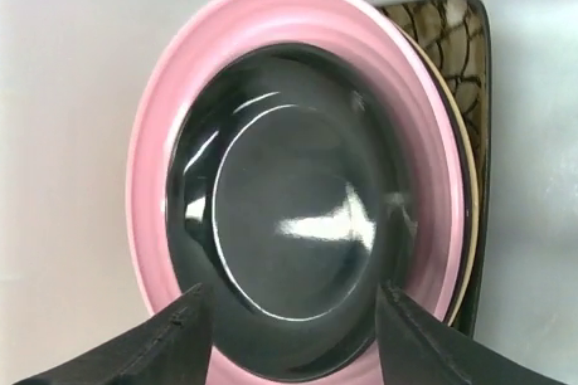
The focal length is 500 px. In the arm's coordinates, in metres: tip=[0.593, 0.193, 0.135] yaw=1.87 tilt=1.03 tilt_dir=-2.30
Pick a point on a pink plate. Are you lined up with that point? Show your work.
Pink plate: pixel (275, 9)
Going straight down, the gripper lands at: (390, 276)
Offset right in the picture ~ -0.056 m
Offset up in the picture ~ 0.115 m
Picture right, in the arm's axes = (cos(yaw), sin(yaw)) = (cos(1.87), sin(1.87)) = (-0.295, 0.956)
Picture up, in the arm's axes = (-sin(yaw), cos(yaw)) = (-0.956, -0.295)
Move = offset right * picture right + offset up * picture up = -0.056 * (-0.295, 0.956) + 0.115 * (-0.956, -0.295) = (-0.093, -0.087) m
Goal = tip + move = (0.593, 0.193) + (-0.093, -0.087) = (0.500, 0.106) m
Distance to move = sqrt((-0.093)**2 + (-0.087)**2) = 0.127 m
Lined up (within 0.02 m)? 0.127 >= 0.02, so no
